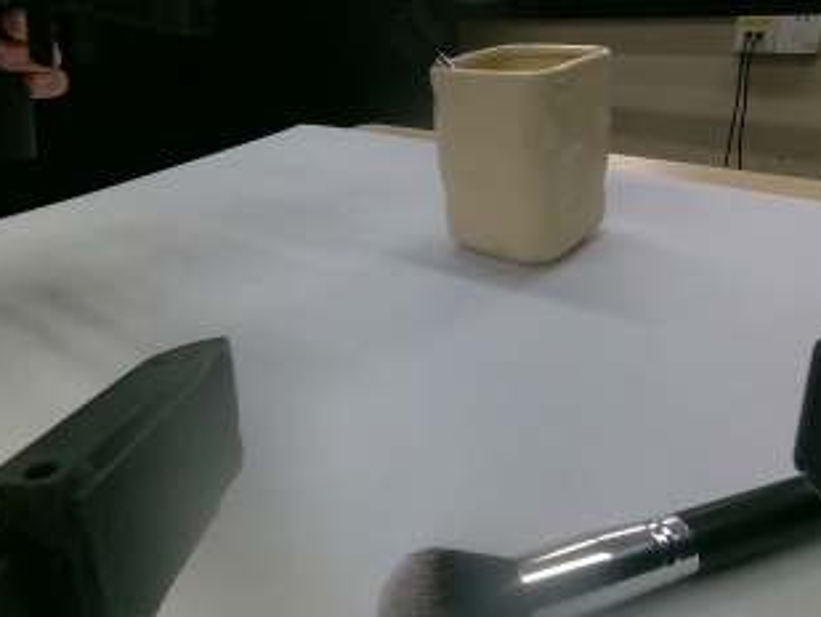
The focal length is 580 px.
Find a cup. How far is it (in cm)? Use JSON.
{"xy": [522, 94], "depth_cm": 28.1}
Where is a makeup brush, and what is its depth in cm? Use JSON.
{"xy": [458, 594], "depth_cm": 14.3}
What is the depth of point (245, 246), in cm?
40.6
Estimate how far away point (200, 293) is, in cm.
34.9
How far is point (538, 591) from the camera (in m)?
0.15
